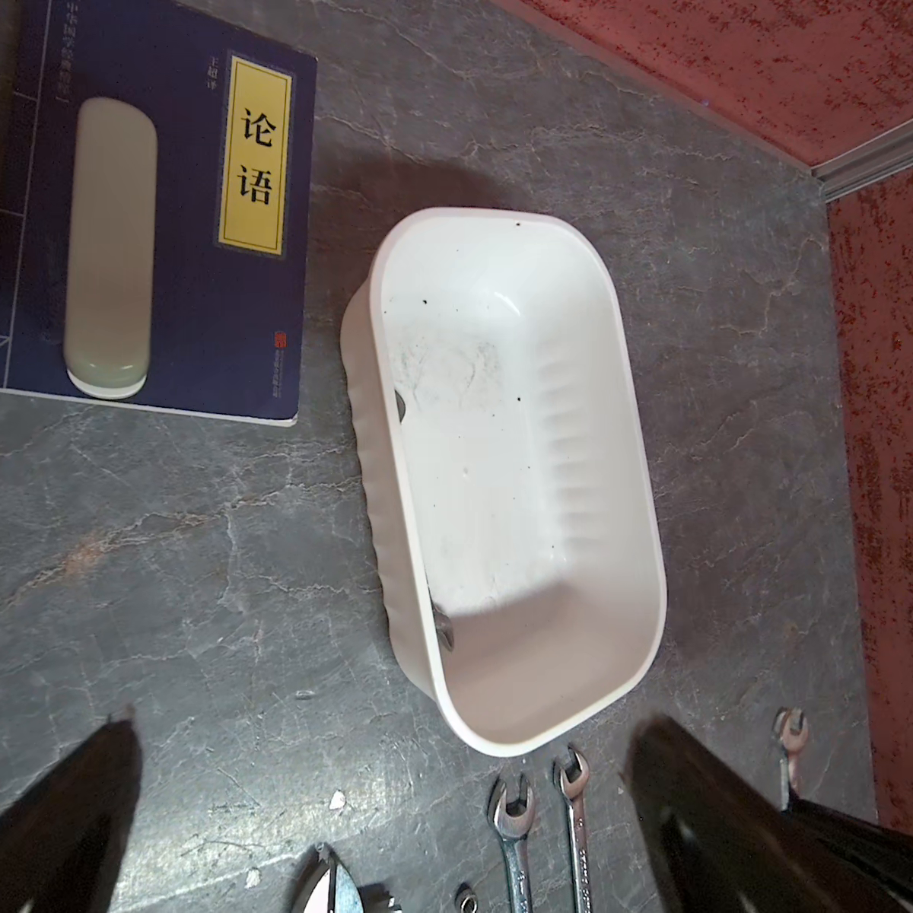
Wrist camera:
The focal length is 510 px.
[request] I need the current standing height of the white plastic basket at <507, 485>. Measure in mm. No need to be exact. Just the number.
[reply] 66
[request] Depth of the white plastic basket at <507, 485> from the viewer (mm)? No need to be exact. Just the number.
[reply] 330
